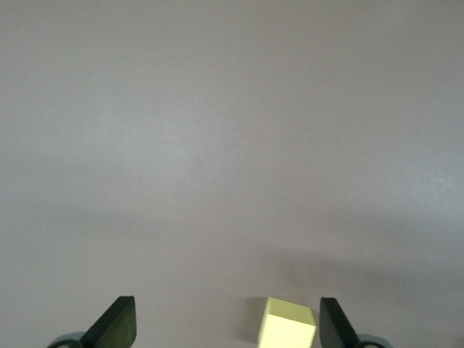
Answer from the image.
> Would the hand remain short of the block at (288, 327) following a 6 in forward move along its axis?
yes
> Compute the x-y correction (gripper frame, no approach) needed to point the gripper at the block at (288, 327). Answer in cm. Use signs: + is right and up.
(6.2, -12.1)
